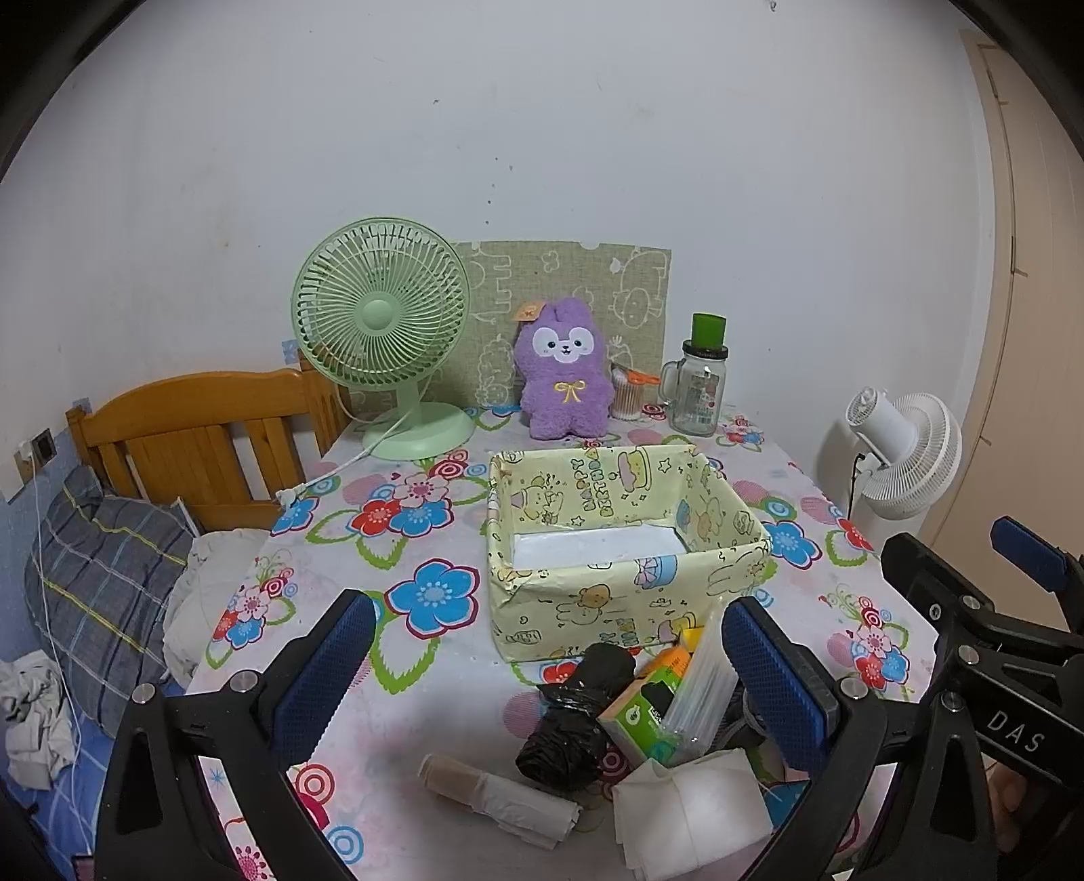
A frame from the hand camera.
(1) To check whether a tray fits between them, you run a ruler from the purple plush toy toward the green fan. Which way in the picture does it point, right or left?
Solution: Left
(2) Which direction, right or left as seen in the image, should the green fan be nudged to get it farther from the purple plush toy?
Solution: Left
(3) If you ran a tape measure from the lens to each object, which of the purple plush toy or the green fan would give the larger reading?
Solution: The purple plush toy
